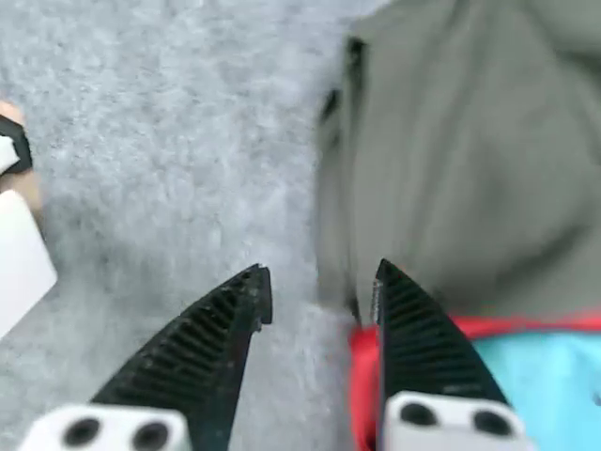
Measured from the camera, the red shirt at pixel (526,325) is 7.0 in away.
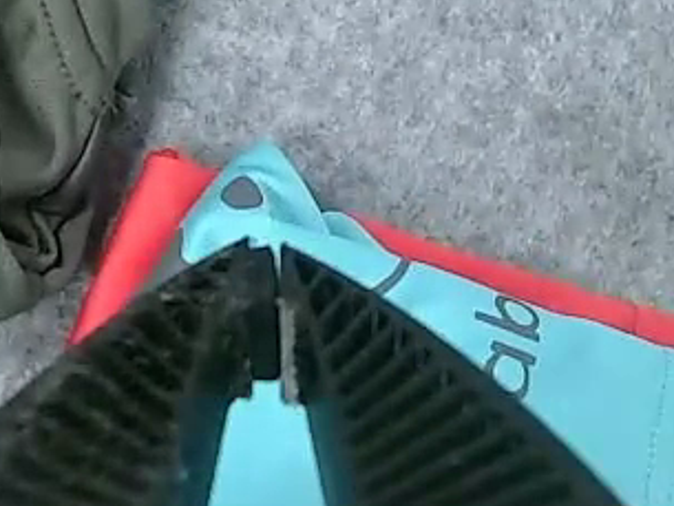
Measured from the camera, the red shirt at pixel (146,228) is 9.6 in away.
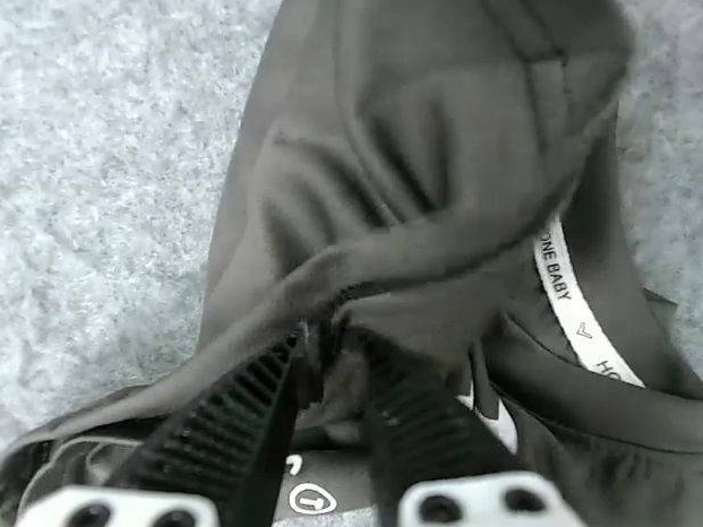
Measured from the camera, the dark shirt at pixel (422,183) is 6.0 in away.
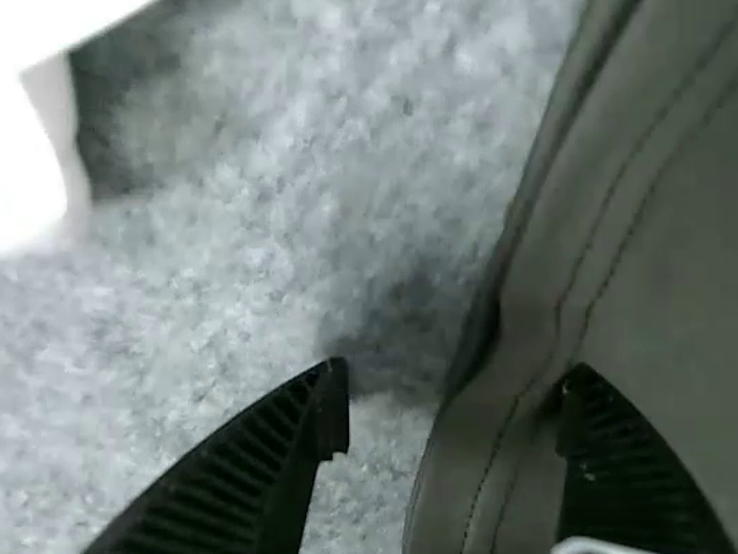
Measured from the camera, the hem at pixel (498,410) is 4.8 in away.
